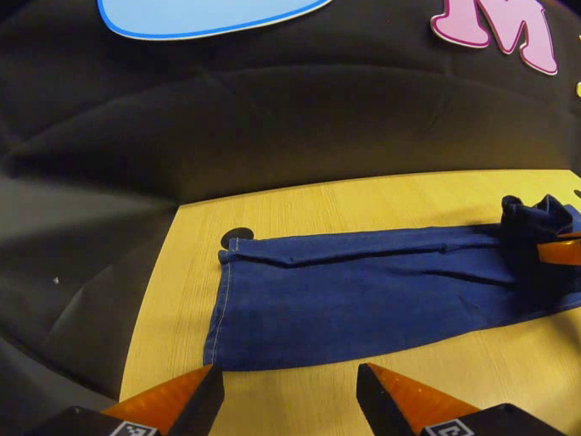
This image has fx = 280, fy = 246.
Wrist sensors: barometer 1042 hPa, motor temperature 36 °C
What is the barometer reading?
The barometer reads 1042 hPa.
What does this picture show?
A piece of dark blue denim-like clothing is laid out on a light wooden table in front of black sheeting, with black and orange gripper fingers at the bottom edge.
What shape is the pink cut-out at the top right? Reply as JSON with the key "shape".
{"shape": "letter M"}
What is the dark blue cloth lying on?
The dark blue cloth is lying on the wooden table.
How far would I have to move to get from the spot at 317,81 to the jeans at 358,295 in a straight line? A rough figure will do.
278 mm.
